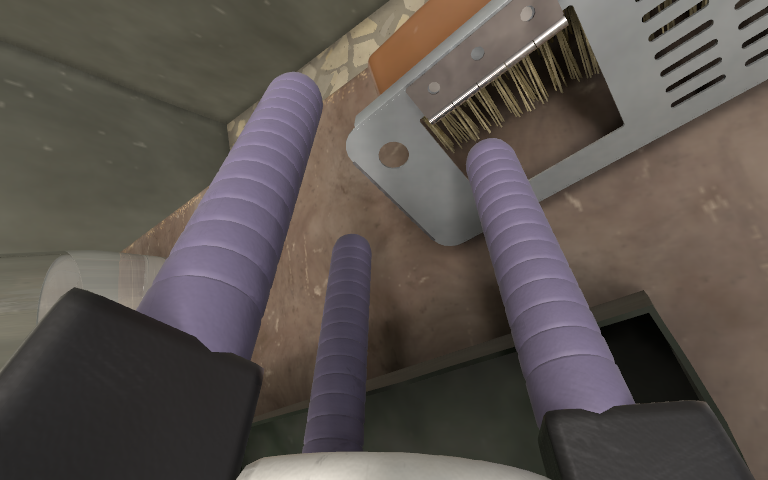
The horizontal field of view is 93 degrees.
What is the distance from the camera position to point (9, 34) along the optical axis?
1044 mm

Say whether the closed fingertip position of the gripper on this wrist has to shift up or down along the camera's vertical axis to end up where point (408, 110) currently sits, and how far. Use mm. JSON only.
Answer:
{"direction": "up", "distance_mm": 25}

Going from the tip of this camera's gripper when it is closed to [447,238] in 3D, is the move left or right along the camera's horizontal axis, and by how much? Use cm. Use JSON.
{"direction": "right", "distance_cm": 3.5}

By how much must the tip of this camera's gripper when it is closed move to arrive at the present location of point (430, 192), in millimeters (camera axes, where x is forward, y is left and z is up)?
(35, -23, -4)

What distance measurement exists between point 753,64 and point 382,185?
145 millimetres

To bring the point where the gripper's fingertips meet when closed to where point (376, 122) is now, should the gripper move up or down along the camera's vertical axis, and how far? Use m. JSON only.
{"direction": "up", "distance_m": 0.021}

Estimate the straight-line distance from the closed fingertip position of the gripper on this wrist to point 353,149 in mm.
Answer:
27

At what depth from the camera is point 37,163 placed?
1041 mm

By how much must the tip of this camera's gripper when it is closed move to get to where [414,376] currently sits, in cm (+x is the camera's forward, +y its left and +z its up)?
(0.2, -1.3, -7.9)

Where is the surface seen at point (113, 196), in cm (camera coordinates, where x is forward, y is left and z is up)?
(117.9, 86.9, 14.0)

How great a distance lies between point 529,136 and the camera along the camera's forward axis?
187 millimetres

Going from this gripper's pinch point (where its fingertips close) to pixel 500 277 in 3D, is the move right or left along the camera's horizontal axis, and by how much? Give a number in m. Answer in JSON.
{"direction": "right", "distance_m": 0.030}

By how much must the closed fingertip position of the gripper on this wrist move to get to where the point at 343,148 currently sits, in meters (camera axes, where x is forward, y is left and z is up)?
(0.117, 0.027, 0.037)

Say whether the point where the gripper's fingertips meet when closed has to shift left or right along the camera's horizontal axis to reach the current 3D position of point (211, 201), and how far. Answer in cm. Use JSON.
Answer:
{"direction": "left", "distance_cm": 2.9}

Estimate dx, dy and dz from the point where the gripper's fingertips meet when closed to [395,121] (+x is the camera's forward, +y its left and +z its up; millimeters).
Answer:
(12, -6, 22)

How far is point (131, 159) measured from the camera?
4.137 feet

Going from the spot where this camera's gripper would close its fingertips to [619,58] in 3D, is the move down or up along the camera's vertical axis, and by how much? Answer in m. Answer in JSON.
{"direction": "up", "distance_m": 0.038}

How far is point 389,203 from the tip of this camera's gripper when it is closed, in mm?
93

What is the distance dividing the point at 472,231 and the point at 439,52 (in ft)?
0.292
